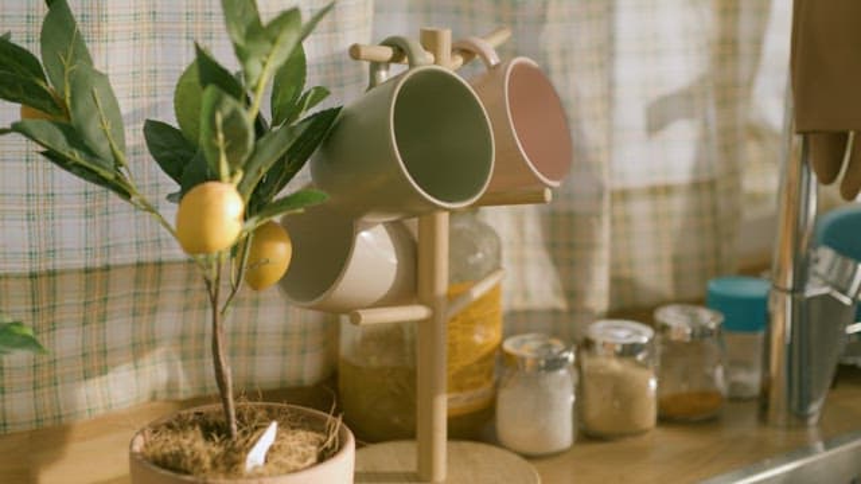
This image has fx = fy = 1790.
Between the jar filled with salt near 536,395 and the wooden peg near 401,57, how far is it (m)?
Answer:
0.29 m.
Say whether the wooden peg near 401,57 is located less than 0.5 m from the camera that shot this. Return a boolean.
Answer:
False
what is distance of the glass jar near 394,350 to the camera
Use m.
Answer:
1.29 m.
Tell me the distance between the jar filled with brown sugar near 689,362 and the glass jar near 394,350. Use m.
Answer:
0.25 m.
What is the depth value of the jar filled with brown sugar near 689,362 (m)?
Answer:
1.39 m.
